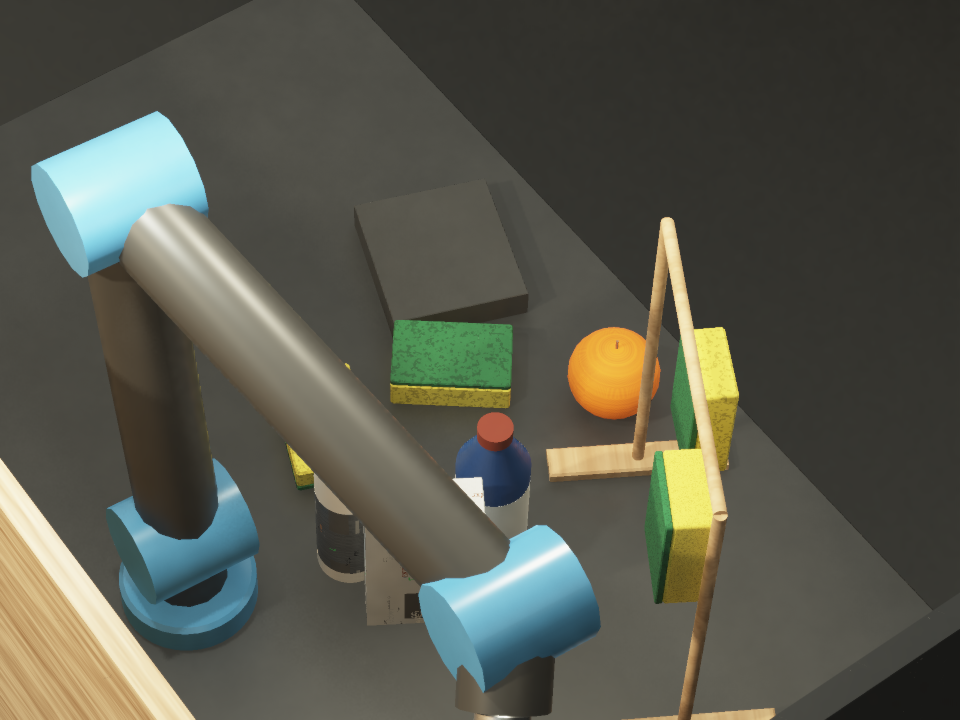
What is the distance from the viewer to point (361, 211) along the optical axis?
99.78 inches

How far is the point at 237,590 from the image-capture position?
7.486ft

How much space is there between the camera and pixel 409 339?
2.441m

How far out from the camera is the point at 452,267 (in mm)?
2498

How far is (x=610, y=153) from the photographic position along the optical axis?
3.627 meters

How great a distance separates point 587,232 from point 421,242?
1.051m

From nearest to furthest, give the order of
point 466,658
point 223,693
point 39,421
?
point 466,658, point 223,693, point 39,421

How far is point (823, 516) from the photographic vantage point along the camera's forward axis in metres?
2.382

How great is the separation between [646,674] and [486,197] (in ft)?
1.684

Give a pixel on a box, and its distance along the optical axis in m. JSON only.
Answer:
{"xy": [441, 256], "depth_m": 2.505}

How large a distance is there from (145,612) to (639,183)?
1.487 m

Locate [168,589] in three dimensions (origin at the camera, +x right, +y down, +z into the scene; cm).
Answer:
(-25.4, 18.7, 220.4)

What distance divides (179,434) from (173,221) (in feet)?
0.809

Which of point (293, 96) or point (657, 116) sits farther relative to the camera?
point (657, 116)

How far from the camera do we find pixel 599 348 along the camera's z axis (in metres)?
2.392

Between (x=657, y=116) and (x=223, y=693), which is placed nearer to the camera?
(x=223, y=693)

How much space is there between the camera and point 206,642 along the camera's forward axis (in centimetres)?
227.7

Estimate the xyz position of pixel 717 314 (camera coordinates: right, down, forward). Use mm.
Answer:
(305, -58, 3471)
